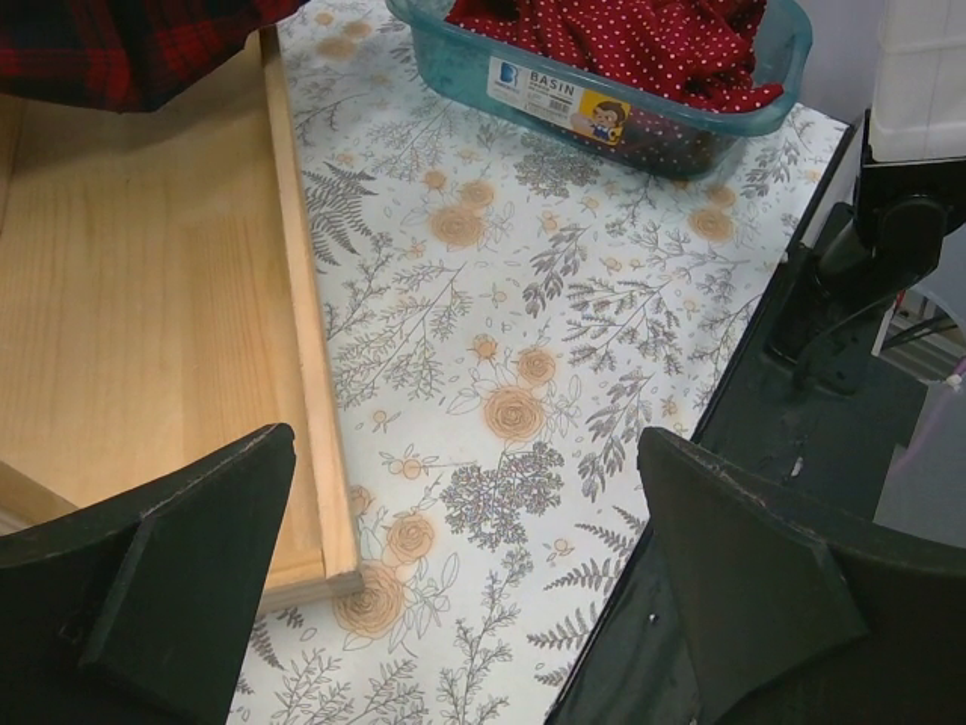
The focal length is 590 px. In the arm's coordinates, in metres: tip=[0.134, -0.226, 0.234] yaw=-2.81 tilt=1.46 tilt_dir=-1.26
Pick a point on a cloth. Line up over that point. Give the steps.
Cloth: at (95, 53)
Where the gripper would land: (427, 610)
Gap right in the picture ~ -0.243 m
Gap up in the picture ~ 0.326 m
Picture right, in the arm's axes = (cos(yaw), sin(yaw)) = (cos(-2.81), sin(-2.81)) = (-0.946, -0.326)
Picture up, in the arm's axes = (-sin(yaw), cos(yaw)) = (0.326, -0.946)
Move = gap right * picture right + gap up * picture up = -0.243 * (-0.946, -0.326) + 0.326 * (0.326, -0.946) = (0.336, -0.229) m
Target = tip + move = (0.134, -0.226) + (0.336, -0.229) = (0.470, -0.455) m
Length of the move = sqrt(0.336**2 + (-0.229)**2) = 0.407 m
Lined up already (within 0.02 m)? 0.407 >= 0.02, so no
